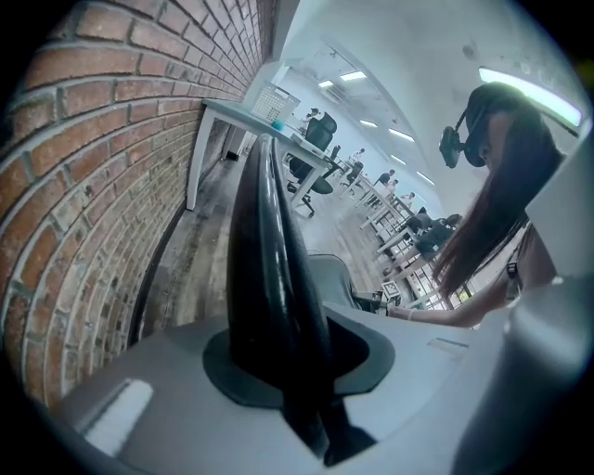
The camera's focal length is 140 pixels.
The surface at [185, 239] nearer to the lens than the surface at [356, 222]? Write 1 for yes and 0 for no.
1

The surface at [190, 244] nearer to the lens than the surface at [374, 256]? Write 1 for yes and 0 for no.
1

The surface at [335, 181] nearer to the lens than the surface at [404, 280]? Write 1 for yes and 0 for no.
0

Checking: how far is the surface at [388, 146] from my camera right now? Answer in a sentence.
It's about 3.83 m away.

